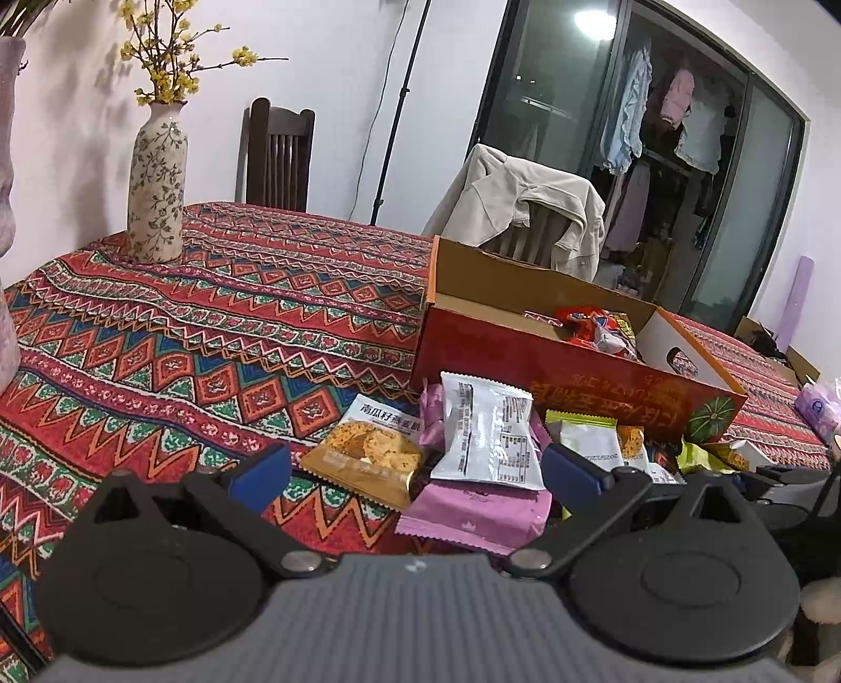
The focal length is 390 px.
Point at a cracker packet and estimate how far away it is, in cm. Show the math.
Position in the image: (372, 454)
Edges: (329, 432), (418, 469)
Size in pixels = √((418 - 329)² + (469 - 432)²) = 96 px
Physical size ≈ 5.4 cm
Depth = focal length × physical size / size in pixels = 390 × 5.4 / 96 = 21.9 cm
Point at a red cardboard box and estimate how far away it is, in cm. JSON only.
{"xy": [474, 330], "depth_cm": 26.8}
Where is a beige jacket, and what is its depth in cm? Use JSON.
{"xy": [494, 186], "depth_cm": 116.5}
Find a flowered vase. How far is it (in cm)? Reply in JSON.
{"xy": [159, 157], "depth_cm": 32.2}
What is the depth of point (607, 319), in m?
0.448
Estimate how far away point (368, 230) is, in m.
0.681
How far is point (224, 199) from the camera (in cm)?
73.7
